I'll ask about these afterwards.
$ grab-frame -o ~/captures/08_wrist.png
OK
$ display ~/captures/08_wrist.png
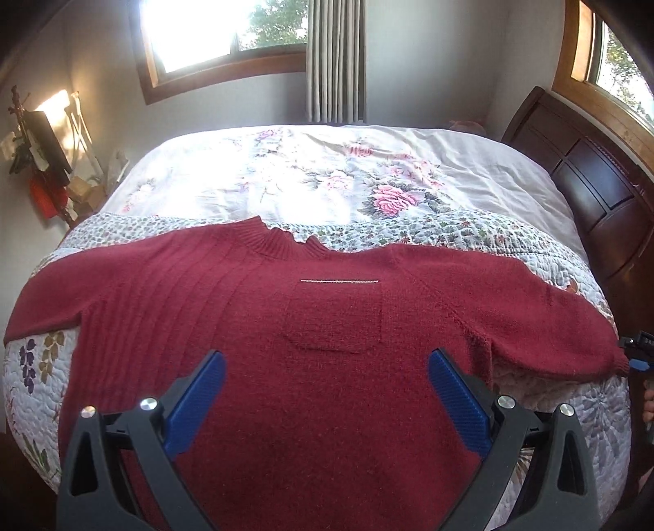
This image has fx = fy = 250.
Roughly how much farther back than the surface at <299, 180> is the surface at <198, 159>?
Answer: about 137mm
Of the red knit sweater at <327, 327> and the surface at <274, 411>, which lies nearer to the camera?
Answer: the surface at <274, 411>
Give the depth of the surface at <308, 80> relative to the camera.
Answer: about 1175mm
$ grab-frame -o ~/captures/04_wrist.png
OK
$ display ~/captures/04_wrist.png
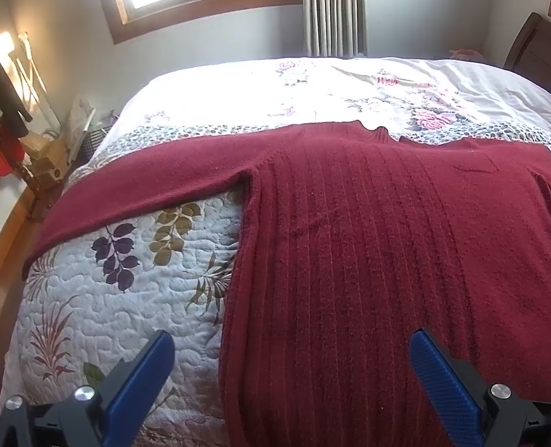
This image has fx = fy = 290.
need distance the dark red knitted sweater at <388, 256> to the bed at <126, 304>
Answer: about 279mm
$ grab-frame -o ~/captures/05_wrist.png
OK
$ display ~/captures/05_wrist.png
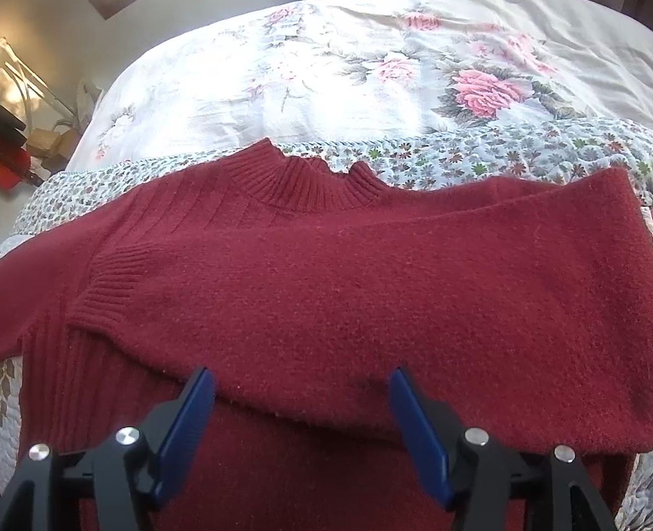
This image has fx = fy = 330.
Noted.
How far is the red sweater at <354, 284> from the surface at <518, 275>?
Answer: about 84mm
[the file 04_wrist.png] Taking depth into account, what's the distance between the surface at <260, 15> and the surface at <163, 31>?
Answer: about 675mm
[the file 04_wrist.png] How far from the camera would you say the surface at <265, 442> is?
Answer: about 208mm
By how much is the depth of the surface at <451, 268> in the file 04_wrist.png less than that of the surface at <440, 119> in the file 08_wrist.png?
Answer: 1115mm
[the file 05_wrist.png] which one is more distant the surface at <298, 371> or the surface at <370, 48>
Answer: the surface at <370, 48>
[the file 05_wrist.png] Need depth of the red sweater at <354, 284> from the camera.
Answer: about 164mm
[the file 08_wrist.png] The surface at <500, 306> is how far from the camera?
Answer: about 239mm
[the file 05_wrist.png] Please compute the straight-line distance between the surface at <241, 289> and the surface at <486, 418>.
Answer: about 138mm
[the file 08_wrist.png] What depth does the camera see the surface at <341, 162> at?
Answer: about 791mm
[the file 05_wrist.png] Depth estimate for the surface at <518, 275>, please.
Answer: about 141mm
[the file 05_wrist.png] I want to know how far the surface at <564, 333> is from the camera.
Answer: about 115mm
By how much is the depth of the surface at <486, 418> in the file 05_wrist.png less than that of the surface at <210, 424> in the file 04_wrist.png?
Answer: 130mm
